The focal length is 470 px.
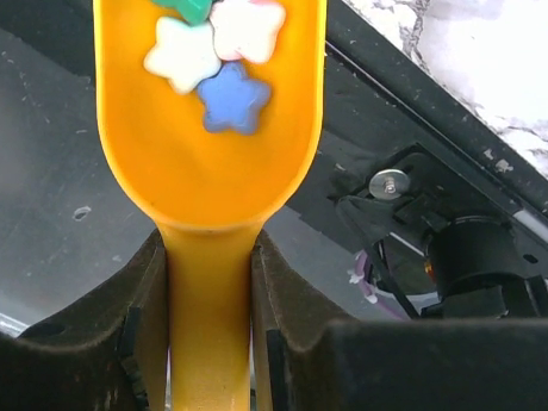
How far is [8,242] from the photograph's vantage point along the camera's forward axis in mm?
457

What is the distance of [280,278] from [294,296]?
0.41 inches

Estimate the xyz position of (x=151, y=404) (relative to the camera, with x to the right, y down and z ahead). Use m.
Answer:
(-0.024, 0.039, 0.091)

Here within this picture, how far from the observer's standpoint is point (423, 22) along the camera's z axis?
280 mm

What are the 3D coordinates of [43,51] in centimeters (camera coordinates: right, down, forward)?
(-15.9, -10.6, 30.5)

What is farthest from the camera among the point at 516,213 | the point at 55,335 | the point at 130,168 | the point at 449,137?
the point at 516,213

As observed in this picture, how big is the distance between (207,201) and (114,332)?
5.7cm

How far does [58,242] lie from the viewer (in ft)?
1.476

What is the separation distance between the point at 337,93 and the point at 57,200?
265 millimetres

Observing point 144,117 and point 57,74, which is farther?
point 57,74

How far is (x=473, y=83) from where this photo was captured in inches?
12.09

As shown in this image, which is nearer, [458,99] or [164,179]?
[164,179]

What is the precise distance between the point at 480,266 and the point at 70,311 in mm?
315

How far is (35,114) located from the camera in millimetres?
343

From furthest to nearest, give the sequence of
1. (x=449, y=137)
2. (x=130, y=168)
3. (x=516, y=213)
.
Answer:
1. (x=516, y=213)
2. (x=449, y=137)
3. (x=130, y=168)

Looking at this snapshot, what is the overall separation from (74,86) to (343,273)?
11.21 inches

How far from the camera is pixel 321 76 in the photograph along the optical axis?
0.121 metres

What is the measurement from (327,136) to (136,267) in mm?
252

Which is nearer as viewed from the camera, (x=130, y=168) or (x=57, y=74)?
(x=130, y=168)

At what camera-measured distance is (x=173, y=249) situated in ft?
0.397

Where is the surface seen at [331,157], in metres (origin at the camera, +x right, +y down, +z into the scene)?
(0.043, -0.036, 0.354)

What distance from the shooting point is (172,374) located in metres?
0.130

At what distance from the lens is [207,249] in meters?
0.121
